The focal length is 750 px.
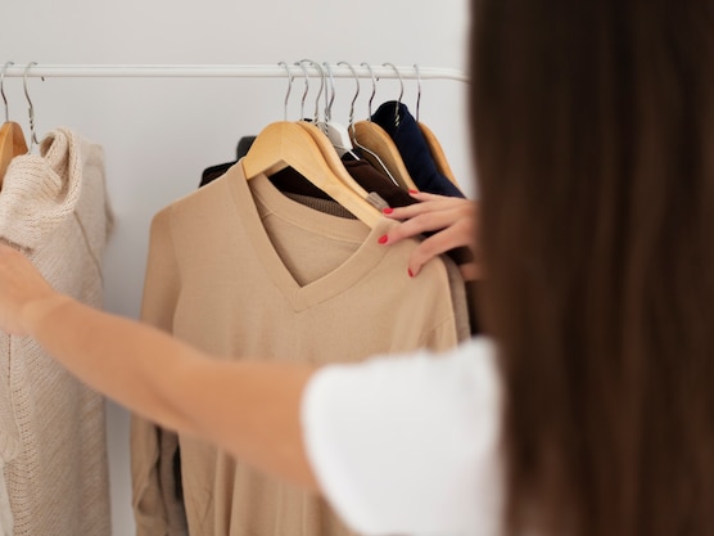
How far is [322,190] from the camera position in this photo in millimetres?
908

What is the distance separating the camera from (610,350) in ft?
1.64

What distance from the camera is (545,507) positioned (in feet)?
1.65

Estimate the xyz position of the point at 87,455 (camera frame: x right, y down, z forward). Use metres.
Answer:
(-0.38, 0.26, 1.04)

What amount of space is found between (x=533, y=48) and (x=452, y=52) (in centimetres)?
84

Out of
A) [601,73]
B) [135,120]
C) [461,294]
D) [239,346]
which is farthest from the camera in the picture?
[135,120]

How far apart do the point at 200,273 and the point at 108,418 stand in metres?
0.46

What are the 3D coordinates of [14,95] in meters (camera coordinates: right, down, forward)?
(-0.53, -0.27, 1.16)

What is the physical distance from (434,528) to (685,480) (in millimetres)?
177

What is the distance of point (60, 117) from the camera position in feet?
3.86

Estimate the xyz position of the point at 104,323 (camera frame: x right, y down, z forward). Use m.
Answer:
(-0.21, 0.05, 0.62)

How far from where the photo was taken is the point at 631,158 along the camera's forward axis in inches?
19.5

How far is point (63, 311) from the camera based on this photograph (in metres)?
0.65

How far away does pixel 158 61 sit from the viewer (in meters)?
1.18

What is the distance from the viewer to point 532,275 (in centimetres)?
50

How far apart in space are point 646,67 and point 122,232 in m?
0.94

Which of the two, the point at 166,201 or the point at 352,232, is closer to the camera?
the point at 352,232

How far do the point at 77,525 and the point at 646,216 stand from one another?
87 cm

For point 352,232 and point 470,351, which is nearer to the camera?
point 470,351

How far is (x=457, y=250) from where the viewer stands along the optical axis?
0.83m

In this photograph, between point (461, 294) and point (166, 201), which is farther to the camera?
point (166, 201)

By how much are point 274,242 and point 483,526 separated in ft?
1.67

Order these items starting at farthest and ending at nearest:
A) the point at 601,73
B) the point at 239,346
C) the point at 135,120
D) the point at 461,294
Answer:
the point at 135,120 → the point at 239,346 → the point at 461,294 → the point at 601,73
